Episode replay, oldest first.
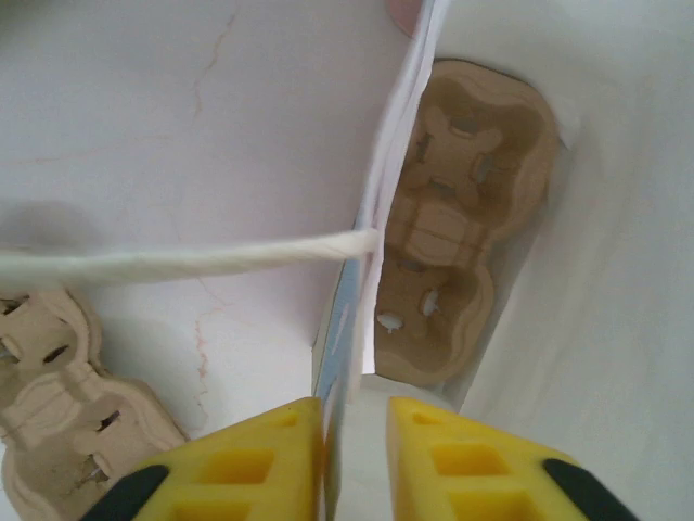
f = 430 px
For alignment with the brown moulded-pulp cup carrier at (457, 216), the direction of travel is right.
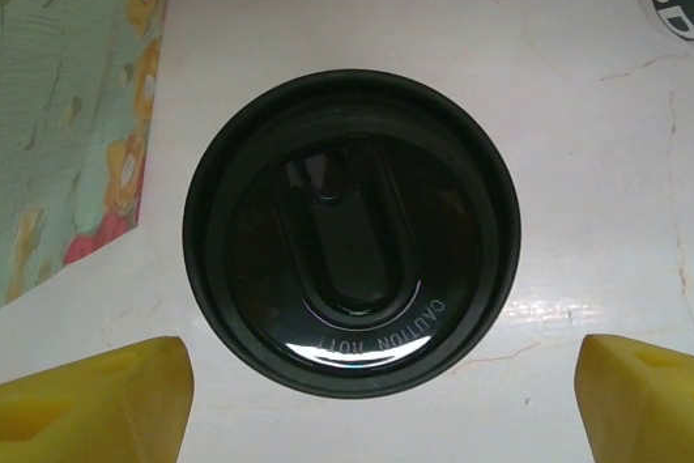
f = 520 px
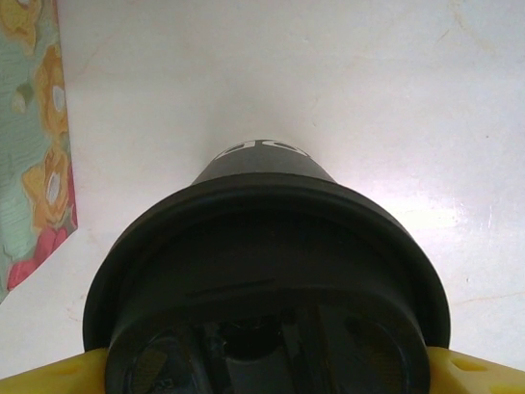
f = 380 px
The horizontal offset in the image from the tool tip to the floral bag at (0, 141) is 9cm left.
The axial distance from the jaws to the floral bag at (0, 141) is 5cm.
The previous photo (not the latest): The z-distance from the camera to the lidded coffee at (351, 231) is 12cm.
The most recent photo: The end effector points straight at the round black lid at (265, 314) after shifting 0cm left and 3cm up.
